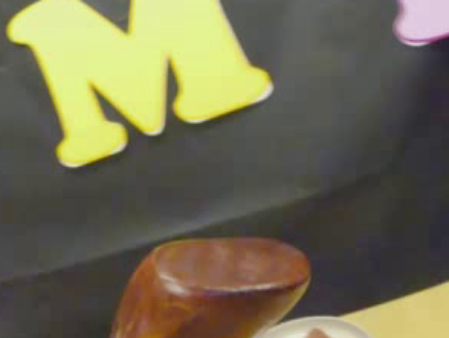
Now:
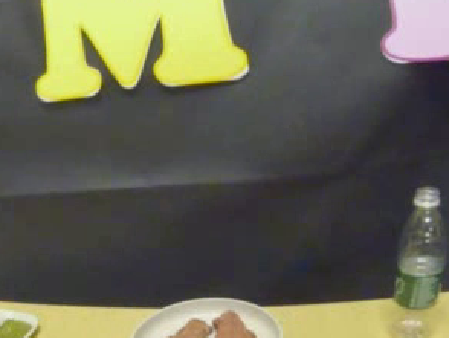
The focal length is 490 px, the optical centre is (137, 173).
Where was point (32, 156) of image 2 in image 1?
[73, 224]
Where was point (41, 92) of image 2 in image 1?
[66, 158]
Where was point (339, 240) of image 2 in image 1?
[397, 235]
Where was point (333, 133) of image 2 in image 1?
[372, 133]
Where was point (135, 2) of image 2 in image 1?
[137, 43]
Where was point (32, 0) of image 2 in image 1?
[30, 65]
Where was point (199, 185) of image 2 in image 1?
[254, 214]
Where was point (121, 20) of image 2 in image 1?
[128, 66]
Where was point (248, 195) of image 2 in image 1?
[304, 212]
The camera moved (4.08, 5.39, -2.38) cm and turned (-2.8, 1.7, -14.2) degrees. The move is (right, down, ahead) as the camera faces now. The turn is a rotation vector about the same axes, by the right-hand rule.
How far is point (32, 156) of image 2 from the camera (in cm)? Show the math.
Same point in image 1: (73, 224)
Lens distortion: too large to triangulate
Estimated depth ~ 83.1 cm
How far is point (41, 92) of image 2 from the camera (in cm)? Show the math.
Same point in image 1: (66, 158)
Lens distortion: too large to triangulate
Estimated depth ~ 81.4 cm
